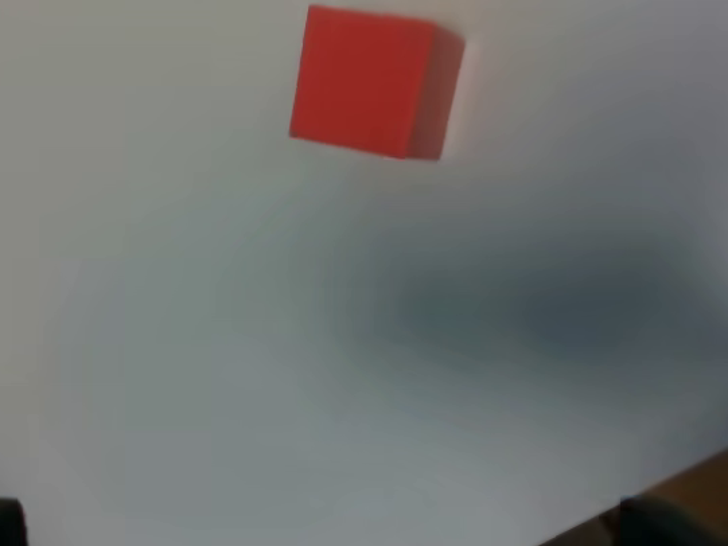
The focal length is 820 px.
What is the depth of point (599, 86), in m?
0.240
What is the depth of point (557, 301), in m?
0.253
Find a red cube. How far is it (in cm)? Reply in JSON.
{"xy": [372, 81], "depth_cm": 23.1}
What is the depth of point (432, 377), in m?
0.273
